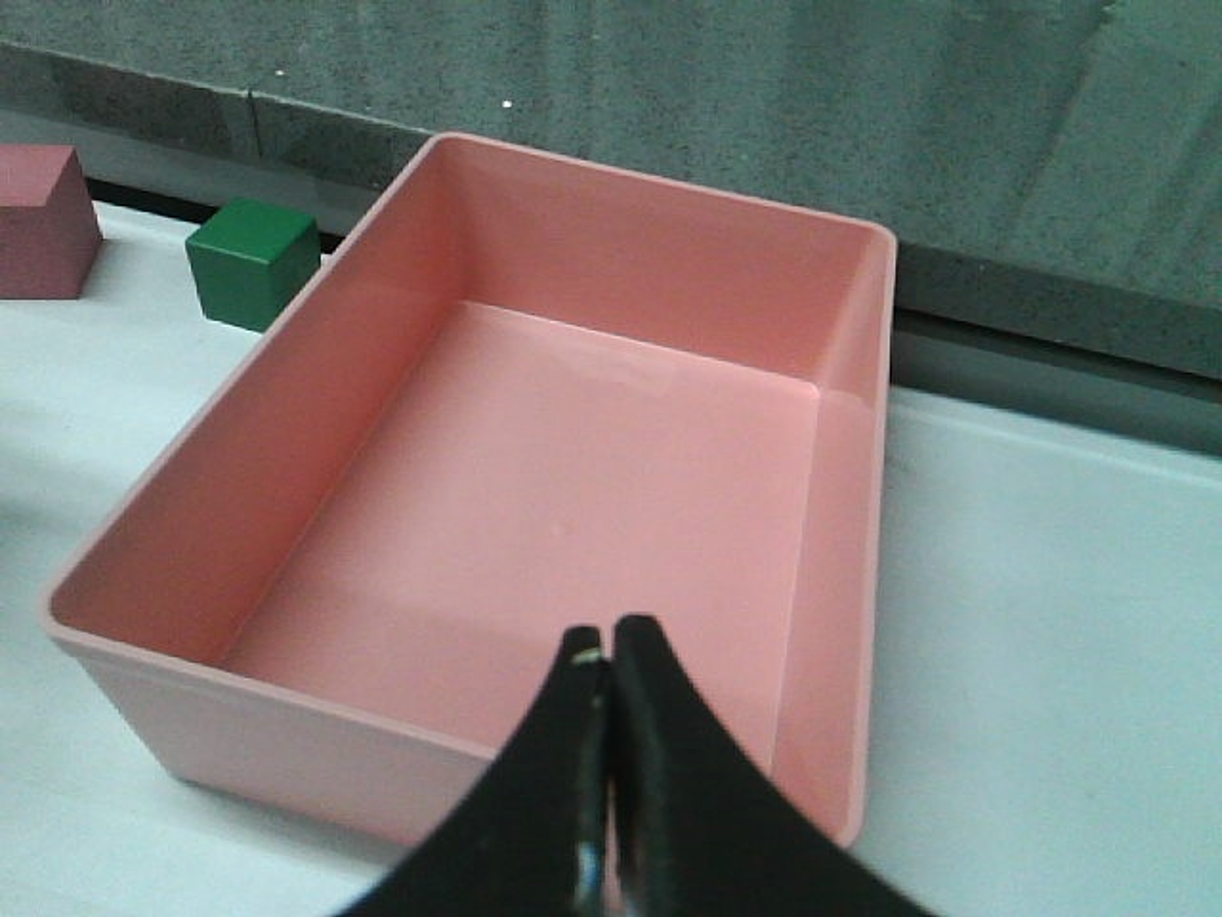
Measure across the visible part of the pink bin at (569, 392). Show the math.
Actual size ≈ 25.0 cm
Edges: (148, 472), (876, 514)
Apparent size = √((876 - 148)² + (514 - 472)²) = 729 px
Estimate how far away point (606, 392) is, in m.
0.511
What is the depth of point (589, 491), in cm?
45.7
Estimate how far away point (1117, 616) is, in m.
0.444
